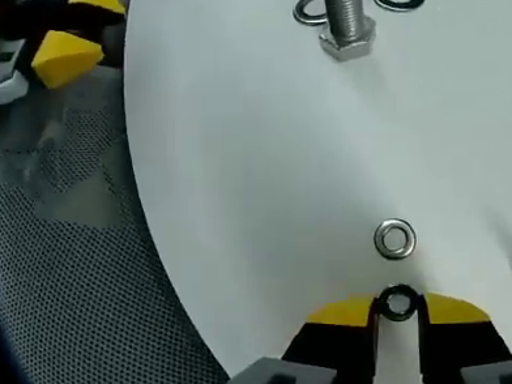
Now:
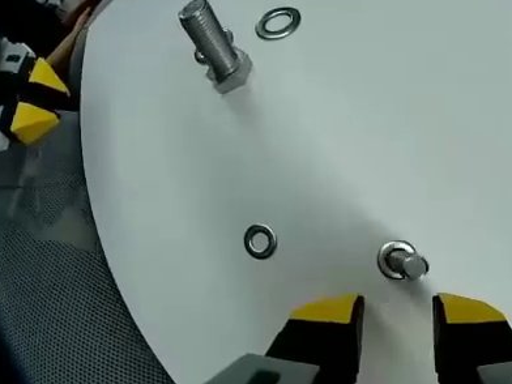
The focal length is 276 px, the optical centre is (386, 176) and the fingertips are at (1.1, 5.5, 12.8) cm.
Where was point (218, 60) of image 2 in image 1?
[345, 21]
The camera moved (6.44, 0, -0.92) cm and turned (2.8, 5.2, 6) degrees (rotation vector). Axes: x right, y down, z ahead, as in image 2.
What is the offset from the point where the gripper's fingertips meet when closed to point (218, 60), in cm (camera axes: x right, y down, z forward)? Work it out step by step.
In image 1: (345, 21)
Lens distortion: too large to triangulate
Depth ≈ 13.9 cm
Right of the camera ≈ -10.6 cm
Down from the camera ≈ -7.3 cm
Offset = (right, down, depth) − fingertips = (-10.6, -7.3, 13.9) − (1.1, 5.5, 12.8) = (-11.7, -12.8, 1.1) cm
Between the fingers? no
